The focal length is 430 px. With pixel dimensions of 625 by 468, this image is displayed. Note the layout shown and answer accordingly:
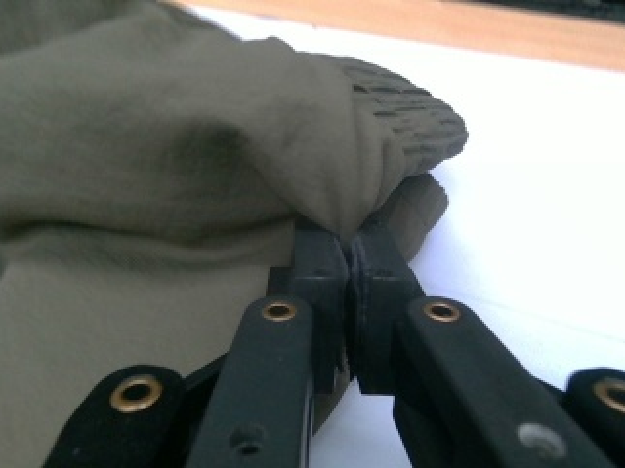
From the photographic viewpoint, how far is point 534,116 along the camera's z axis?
20.8 cm

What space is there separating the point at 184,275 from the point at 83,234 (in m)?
0.034

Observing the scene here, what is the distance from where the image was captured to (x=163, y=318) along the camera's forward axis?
117 millimetres

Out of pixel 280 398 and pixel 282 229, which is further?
pixel 282 229

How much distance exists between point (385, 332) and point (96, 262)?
3.59 inches

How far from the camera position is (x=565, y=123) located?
20.4cm

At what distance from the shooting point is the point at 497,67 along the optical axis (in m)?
0.230

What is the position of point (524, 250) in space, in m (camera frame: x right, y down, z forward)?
(0.081, 0.006, 0.164)

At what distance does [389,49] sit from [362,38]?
0.019 metres

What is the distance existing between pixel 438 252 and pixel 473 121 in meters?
0.078

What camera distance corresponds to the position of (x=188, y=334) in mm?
114

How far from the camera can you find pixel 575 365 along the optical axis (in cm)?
13.6

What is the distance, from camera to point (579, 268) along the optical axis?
0.522ft

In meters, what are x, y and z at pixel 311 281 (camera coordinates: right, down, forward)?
(0.000, 0.009, 0.081)

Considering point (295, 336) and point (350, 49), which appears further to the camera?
point (350, 49)

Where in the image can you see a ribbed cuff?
(407, 117)

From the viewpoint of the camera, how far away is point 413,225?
144 mm
